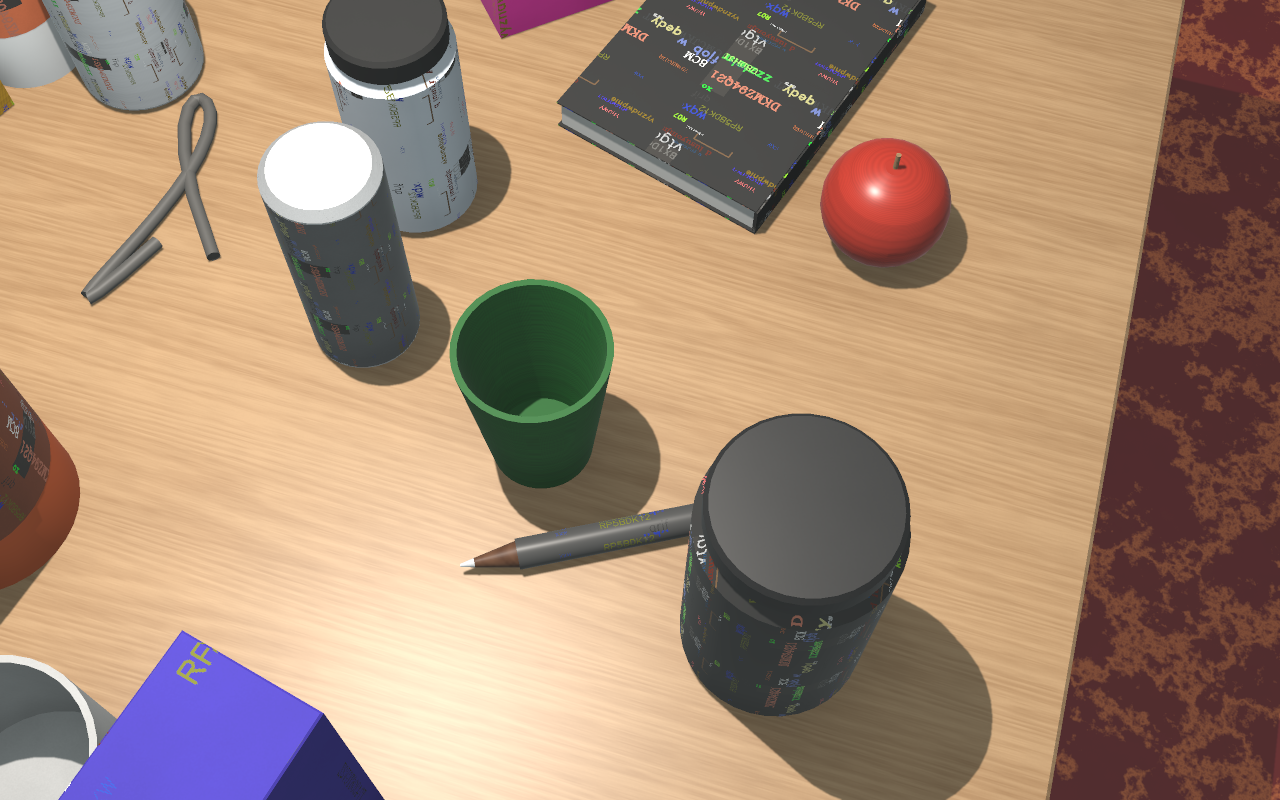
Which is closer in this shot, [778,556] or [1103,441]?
[778,556]

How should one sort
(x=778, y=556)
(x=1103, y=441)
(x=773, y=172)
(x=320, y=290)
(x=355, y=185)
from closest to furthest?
1. (x=778, y=556)
2. (x=355, y=185)
3. (x=320, y=290)
4. (x=1103, y=441)
5. (x=773, y=172)

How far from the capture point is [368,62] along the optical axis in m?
0.63

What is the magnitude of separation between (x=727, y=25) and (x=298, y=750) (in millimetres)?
474

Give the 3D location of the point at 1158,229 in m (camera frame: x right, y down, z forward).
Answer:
(0.574, -0.189, 1.596)

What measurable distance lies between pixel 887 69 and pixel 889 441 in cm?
23.0

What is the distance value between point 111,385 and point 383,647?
0.642 ft

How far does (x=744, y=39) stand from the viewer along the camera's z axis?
78.7 centimetres

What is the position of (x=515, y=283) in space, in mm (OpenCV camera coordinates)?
(-54, -51, 630)

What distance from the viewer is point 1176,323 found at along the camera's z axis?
154.2cm

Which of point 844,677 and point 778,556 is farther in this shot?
point 844,677

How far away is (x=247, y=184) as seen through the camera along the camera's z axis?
76.4cm

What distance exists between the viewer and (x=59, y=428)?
697 millimetres

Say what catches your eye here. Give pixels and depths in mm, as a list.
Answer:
- marker (589, 539): 659 mm
- can (341, 241): 612 mm

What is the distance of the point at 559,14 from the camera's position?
814 mm

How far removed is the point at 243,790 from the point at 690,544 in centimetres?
18.3

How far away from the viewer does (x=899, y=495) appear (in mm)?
527

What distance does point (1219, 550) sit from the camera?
1.42 m
